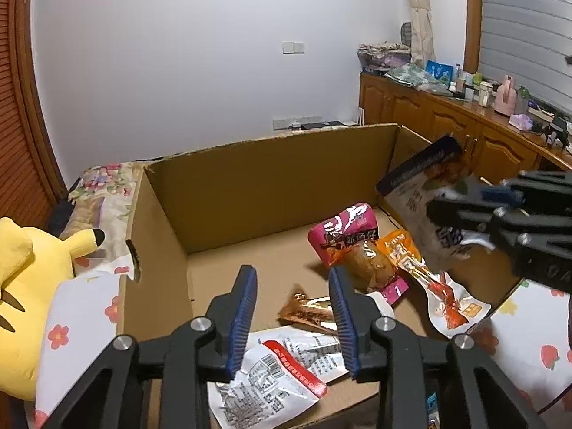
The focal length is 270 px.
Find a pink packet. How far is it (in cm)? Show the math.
Location: (346, 229)
Opposite edges: (315, 250), (374, 215)
Size in pixels = sqrt((374 - 315)**2 + (250 - 215)**2) = 69 px
Actual size ~ 7.5 cm
Depth = focal length * actual size / size in pixels = 270 * 7.5 / 69 = 29.3 cm
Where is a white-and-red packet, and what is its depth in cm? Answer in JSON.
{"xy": [270, 381], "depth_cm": 16.2}
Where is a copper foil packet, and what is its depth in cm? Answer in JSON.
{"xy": [306, 311], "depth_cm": 22.7}
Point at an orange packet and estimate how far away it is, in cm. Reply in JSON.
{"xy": [405, 255], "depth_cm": 27.5}
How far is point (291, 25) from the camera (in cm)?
160.7
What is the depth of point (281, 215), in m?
0.32
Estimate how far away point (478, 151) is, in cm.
115.0
